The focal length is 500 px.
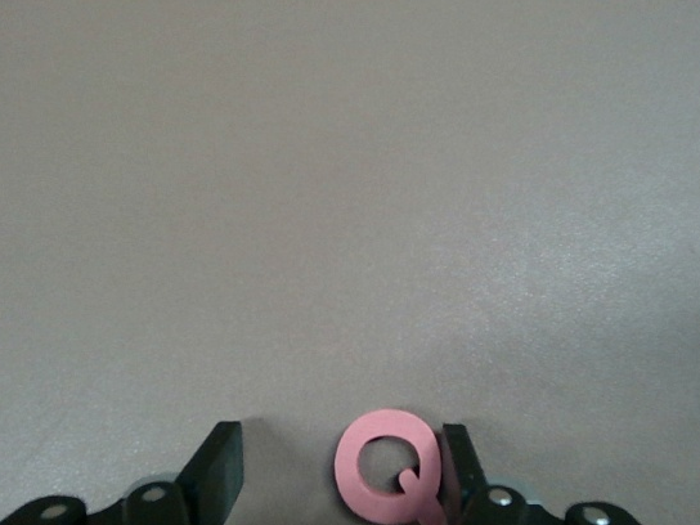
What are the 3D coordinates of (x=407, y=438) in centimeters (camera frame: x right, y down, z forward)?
(1.7, 5.2, 14.7)

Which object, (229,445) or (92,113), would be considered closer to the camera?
(229,445)

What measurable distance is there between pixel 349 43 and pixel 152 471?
0.170 m

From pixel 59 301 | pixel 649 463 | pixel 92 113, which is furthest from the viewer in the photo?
pixel 92 113

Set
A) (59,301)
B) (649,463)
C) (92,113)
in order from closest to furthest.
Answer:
(649,463), (59,301), (92,113)

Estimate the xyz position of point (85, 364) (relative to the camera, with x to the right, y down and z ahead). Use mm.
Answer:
(-87, 34, 167)

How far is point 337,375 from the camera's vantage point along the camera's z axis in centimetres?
16.1

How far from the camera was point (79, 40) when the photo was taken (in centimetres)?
20.7

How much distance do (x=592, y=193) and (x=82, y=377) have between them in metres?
0.186

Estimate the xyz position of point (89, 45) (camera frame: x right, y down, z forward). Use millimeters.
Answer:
(-105, -87, 206)

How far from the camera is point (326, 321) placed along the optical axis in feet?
0.547

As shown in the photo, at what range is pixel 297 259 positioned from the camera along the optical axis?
174mm

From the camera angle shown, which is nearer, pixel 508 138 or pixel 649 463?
pixel 649 463

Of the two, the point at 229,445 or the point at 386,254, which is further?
the point at 386,254

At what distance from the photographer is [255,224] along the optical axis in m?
0.178

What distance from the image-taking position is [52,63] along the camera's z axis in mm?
204

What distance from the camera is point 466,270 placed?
0.169m

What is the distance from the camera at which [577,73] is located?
0.191 metres

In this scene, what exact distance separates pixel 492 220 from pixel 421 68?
0.068 m

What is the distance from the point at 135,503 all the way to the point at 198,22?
0.589ft

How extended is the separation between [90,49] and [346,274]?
141mm

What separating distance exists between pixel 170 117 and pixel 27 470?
0.424 feet

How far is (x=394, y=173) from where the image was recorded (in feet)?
0.596
